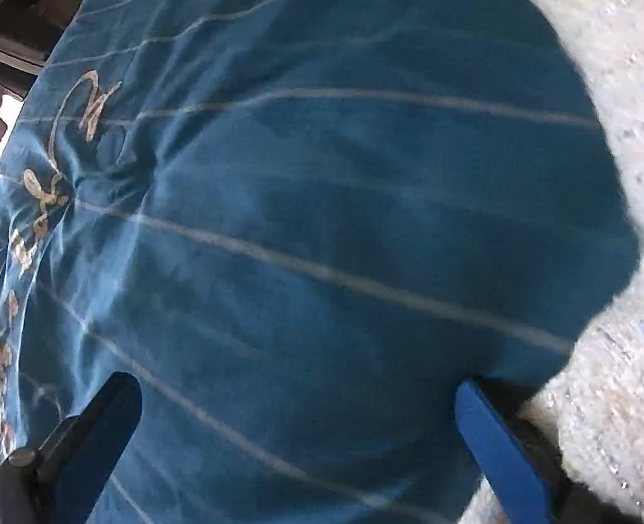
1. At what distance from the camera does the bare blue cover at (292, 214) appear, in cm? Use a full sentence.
The bare blue cover at (292, 214) has a depth from the camera of 12.7 centimetres.
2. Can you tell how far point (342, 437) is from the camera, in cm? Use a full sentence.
From the lens, point (342, 437) is about 10.8 centimetres away.
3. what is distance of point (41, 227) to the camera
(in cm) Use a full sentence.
The estimated depth of point (41, 227) from the camera is 22.7 centimetres.
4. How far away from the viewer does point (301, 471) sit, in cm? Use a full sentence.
Point (301, 471) sits 11.1 centimetres from the camera.
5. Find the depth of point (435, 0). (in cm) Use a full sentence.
The camera sees point (435, 0) at a depth of 11.6 centimetres.
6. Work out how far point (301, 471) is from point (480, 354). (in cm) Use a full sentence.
Between point (301, 471) and point (480, 354), the distance is 6.5 centimetres.
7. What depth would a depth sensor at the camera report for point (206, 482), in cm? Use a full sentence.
By my estimate, point (206, 482) is 12.5 centimetres from the camera.
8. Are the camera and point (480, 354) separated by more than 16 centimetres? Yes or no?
no
